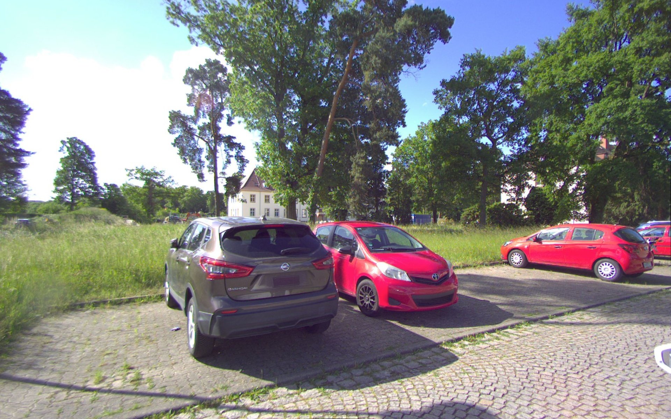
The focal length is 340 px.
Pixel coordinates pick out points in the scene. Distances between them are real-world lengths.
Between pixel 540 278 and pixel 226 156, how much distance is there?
43.5 metres

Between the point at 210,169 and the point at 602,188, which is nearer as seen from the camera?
the point at 602,188

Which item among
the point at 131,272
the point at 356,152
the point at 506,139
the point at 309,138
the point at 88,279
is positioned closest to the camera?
the point at 88,279

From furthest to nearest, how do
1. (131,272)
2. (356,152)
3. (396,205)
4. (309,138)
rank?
(396,205) → (309,138) → (356,152) → (131,272)

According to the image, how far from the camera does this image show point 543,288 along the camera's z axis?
7793mm

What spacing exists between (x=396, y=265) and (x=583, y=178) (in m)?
36.1

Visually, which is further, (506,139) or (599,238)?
(506,139)

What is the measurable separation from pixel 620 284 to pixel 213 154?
43295 mm

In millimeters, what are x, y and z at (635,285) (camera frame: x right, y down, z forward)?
(6965, 1666, 8071)

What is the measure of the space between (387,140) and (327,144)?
18.9 feet

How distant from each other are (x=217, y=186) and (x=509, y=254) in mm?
39075

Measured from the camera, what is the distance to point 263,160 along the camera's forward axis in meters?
34.5

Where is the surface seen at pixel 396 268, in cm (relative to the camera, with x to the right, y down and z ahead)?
(93, 87, 550)

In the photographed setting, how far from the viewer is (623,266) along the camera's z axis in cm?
897

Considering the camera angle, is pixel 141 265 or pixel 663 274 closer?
pixel 141 265

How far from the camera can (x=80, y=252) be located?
7.56 metres

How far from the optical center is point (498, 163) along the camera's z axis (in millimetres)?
32186

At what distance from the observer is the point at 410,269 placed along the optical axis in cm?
536

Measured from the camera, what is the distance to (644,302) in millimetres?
6463

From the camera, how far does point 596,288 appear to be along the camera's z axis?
777cm

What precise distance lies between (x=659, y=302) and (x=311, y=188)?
24.8 metres

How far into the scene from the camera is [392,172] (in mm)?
55718

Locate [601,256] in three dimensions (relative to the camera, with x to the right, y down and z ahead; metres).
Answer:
(7.19, 1.16, 9.36)
